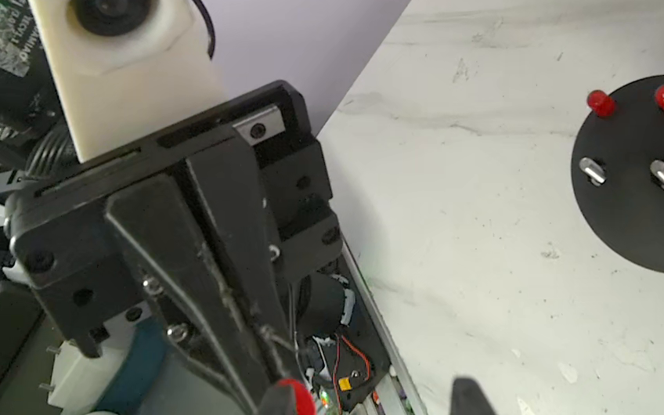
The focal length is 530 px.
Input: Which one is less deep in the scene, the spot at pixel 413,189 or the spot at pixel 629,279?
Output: The spot at pixel 629,279
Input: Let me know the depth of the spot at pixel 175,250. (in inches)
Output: About 6.1 inches
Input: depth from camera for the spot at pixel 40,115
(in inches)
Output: About 8.8 inches
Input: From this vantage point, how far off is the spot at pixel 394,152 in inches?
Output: About 25.4 inches
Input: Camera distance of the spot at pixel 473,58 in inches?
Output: About 23.1 inches
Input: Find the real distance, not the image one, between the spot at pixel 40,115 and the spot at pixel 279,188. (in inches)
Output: About 4.1 inches
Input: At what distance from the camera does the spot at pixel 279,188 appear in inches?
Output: About 8.1 inches
